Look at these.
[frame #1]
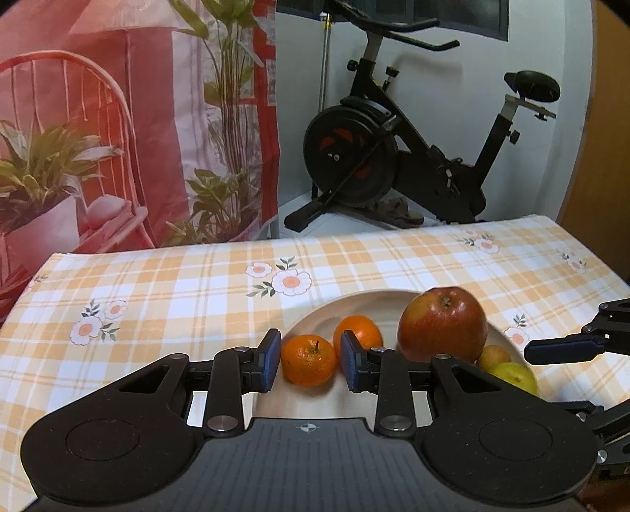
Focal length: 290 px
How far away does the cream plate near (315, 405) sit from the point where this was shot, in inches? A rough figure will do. ~7 inches
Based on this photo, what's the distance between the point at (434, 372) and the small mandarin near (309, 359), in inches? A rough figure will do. ~4 inches
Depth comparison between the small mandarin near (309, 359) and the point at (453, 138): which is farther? the point at (453, 138)
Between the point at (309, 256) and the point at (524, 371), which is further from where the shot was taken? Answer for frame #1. the point at (309, 256)
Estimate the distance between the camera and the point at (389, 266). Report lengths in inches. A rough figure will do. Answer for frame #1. ~12 inches
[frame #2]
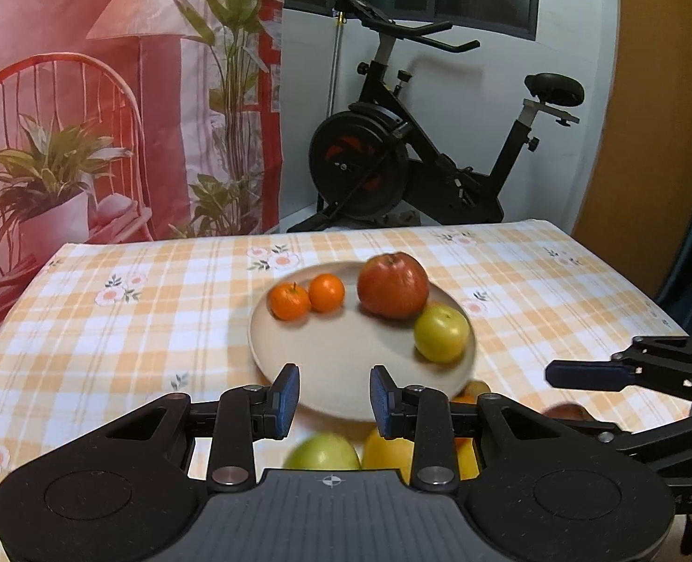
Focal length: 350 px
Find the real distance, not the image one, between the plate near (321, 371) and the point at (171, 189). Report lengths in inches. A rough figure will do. ~23 inches
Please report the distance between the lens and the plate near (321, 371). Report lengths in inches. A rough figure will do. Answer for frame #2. ~11 inches
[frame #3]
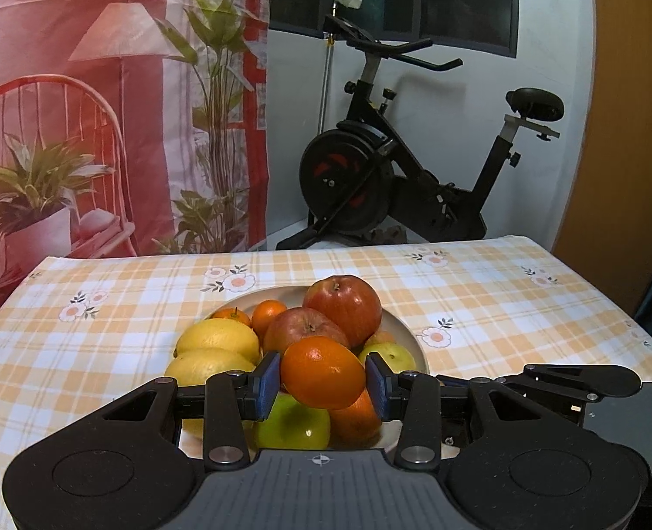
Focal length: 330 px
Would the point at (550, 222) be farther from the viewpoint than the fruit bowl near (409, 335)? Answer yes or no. yes
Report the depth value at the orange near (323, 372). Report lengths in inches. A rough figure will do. ~5 inches
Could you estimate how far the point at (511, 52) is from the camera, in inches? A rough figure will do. ~39 inches
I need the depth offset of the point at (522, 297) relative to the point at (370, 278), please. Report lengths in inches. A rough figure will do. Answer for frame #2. ~3 inches
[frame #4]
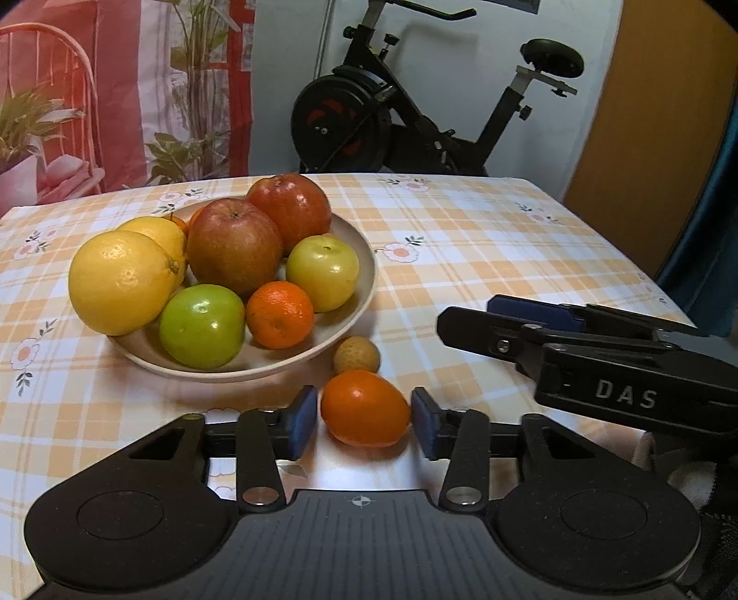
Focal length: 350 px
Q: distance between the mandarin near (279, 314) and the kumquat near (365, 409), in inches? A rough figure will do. ~3 inches
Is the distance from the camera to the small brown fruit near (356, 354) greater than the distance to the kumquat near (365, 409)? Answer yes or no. yes
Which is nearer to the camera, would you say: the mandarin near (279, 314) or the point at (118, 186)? the mandarin near (279, 314)
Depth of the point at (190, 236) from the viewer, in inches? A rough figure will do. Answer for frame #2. ~30 inches
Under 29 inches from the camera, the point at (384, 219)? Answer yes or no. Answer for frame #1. no
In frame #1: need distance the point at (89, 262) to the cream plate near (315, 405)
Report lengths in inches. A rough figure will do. ~13 inches
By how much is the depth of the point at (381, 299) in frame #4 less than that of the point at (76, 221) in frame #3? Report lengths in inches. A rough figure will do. 9 inches
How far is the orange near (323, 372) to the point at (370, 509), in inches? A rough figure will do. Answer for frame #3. ~4 inches
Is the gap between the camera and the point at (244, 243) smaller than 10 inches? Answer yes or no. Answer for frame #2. no
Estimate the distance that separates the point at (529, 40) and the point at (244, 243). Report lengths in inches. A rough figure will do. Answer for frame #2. ~54 inches
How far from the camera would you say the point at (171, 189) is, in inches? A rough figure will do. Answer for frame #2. ~26 inches
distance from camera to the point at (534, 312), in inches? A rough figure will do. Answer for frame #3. ~14 inches
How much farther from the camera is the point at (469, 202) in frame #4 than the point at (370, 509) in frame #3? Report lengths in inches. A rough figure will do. 14 inches
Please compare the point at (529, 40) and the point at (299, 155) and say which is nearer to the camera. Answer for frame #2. the point at (529, 40)
